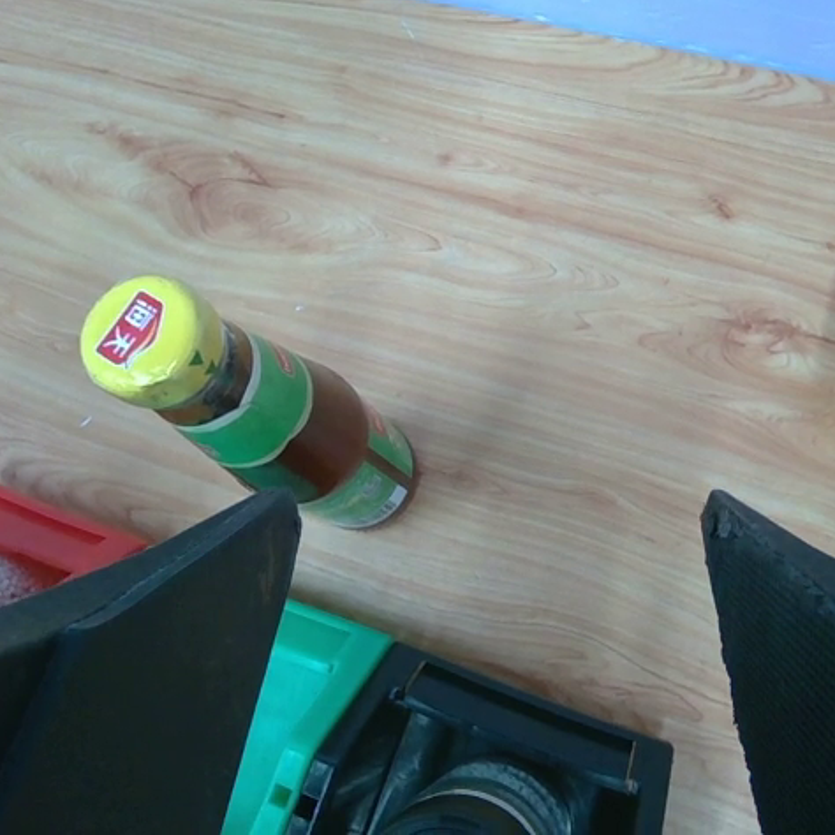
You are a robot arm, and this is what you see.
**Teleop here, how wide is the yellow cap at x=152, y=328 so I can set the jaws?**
3.4 cm

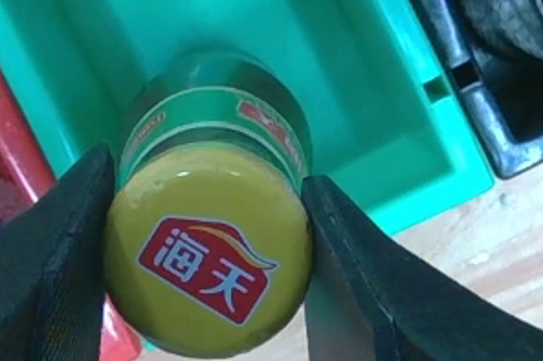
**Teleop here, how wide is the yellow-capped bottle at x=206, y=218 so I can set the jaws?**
2.8 cm

